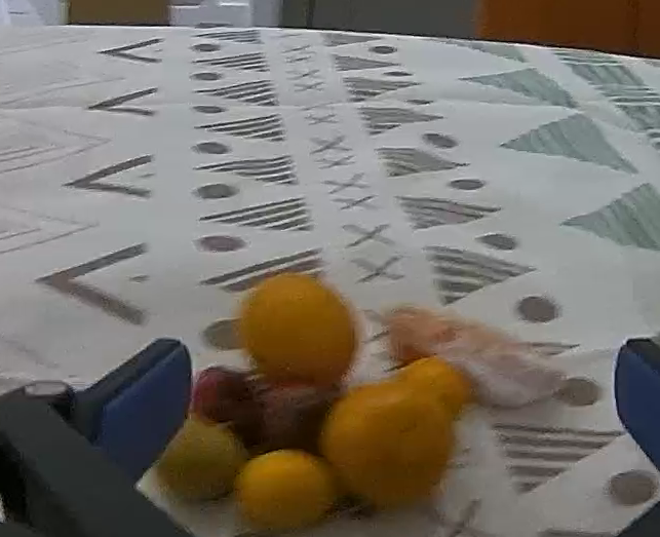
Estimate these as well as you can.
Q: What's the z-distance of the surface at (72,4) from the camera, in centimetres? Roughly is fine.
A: 158 cm, roughly.
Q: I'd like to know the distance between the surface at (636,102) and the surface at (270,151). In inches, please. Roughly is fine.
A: Estimated: 10 in.
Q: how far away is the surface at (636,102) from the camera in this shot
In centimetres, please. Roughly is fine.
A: Approximately 48 cm.
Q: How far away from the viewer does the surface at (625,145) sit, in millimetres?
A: I'd estimate 432 mm.
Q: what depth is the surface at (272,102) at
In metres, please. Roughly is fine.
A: Estimated at 0.44 m.
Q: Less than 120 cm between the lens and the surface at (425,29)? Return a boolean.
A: false
